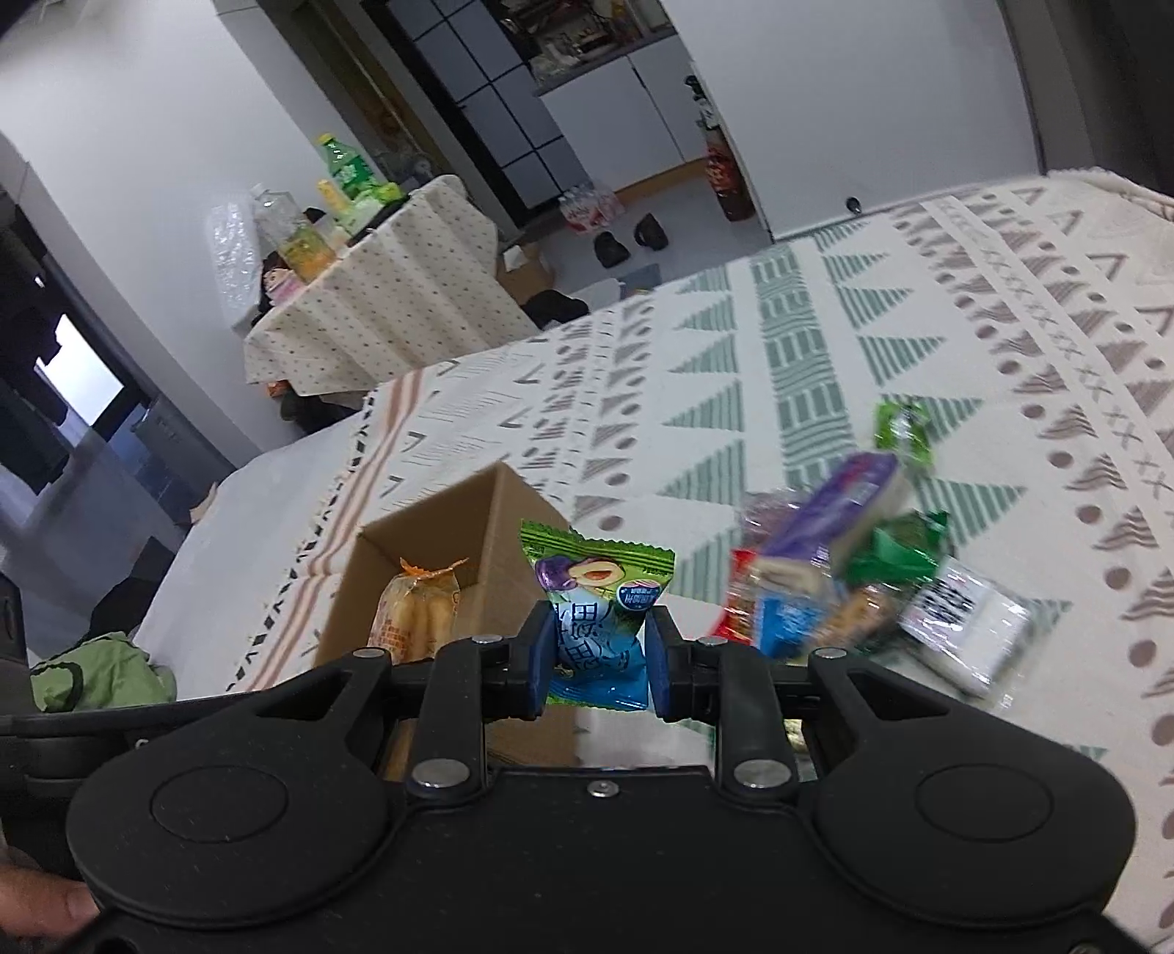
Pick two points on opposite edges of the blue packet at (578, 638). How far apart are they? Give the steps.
Actual size ≈ 4.4 cm
Opposite edges: (566, 703), (598, 540)
Size in the image = √((598 - 566)² + (703 - 540)²) = 166 px
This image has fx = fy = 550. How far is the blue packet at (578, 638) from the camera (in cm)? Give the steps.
Distance = focal length · actual size / size in the image = 550 · 4.4 / 166 = 14.6 cm
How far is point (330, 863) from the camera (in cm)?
3.8
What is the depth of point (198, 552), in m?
0.986
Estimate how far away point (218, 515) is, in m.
1.062
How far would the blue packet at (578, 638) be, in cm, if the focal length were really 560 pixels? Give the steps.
Distance = focal length · actual size / size in the image = 560 · 4.4 / 166 = 14.8 cm
